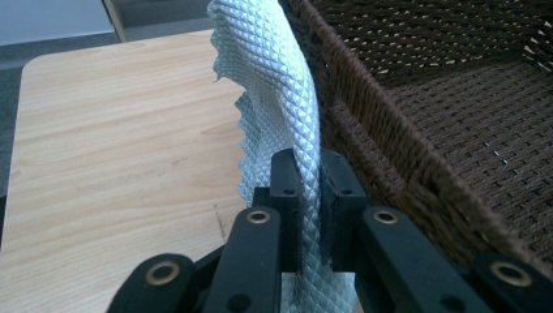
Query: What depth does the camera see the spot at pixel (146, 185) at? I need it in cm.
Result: 24.0 centimeters
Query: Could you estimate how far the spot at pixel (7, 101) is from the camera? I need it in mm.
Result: 1081 millimeters
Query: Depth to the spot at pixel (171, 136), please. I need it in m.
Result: 0.274 meters
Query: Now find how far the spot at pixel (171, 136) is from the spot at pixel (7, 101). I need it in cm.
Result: 125.0 centimeters
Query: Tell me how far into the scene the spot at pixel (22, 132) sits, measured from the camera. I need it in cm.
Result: 26.3 centimeters
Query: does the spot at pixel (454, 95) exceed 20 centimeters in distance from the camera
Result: yep
